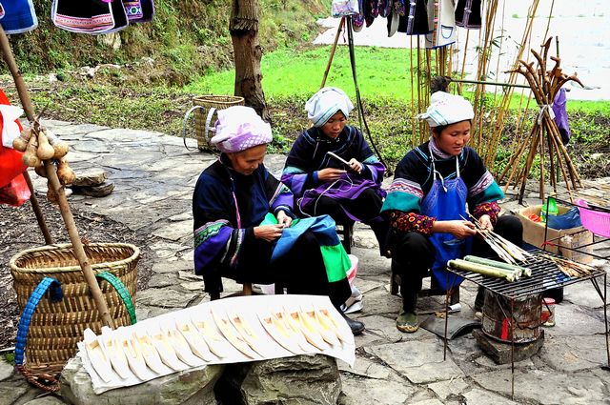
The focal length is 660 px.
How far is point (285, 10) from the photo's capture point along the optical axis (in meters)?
24.2

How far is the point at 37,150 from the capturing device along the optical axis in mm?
3016

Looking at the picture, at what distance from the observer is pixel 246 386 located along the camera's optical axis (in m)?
3.15

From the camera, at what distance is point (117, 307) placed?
3.45 metres

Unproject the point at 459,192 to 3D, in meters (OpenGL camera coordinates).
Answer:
(0.99, 0.07, -4.20)

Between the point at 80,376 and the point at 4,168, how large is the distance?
118 centimetres

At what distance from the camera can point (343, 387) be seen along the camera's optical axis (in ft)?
11.5

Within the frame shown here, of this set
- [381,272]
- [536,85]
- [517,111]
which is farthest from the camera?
[517,111]

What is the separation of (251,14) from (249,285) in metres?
5.70

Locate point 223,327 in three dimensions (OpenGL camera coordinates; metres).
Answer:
(-0.40, -0.61, -3.21)

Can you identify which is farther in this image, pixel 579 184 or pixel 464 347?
pixel 579 184

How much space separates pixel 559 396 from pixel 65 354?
2569 mm

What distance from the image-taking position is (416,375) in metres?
3.63

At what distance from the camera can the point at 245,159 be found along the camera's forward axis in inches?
147

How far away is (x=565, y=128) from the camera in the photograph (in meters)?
6.36

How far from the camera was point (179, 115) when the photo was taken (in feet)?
37.7

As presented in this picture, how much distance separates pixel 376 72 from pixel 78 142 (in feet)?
27.5

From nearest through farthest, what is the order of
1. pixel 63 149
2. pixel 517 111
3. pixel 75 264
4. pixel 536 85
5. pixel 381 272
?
pixel 63 149 < pixel 75 264 < pixel 381 272 < pixel 536 85 < pixel 517 111

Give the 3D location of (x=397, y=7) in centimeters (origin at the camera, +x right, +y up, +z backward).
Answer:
(87, 183, -617)

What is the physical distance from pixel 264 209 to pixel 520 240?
1.61 meters

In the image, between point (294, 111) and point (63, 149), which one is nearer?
point (63, 149)

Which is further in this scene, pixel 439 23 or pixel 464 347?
pixel 439 23

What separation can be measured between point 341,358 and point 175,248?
9.35 ft
